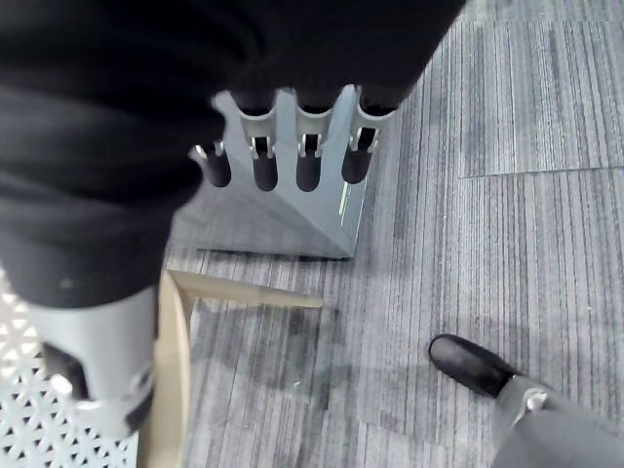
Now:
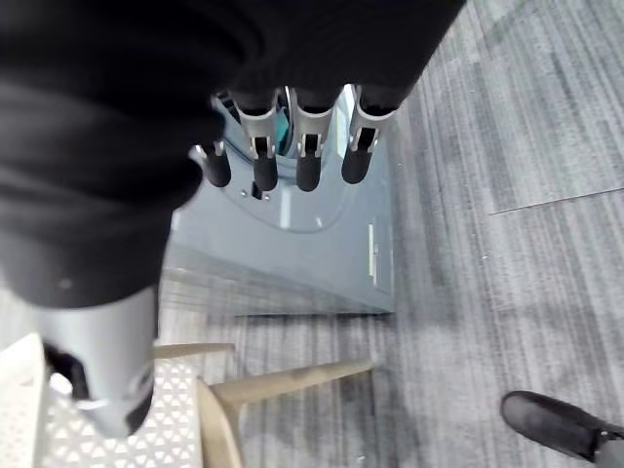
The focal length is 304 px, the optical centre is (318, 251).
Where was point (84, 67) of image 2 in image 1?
[94, 47]
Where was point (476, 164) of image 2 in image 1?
on the gripper
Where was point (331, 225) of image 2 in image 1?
hidden
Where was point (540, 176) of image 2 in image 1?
on the gripper
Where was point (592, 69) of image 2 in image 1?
on the gripper
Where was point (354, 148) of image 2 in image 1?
on the gripper
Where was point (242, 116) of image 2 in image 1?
on the gripper
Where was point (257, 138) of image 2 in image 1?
on the gripper
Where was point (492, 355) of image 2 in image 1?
on the gripper
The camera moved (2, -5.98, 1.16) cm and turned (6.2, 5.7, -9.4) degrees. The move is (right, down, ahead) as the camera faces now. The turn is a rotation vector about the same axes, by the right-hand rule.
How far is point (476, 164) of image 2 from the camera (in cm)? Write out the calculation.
Match in image 1: it moves with the camera, so can't triangulate
Depth ≈ 5.5 cm
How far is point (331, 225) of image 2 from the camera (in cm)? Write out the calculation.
Match in image 1: hidden, so can't triangulate
Depth ≈ 43.9 cm
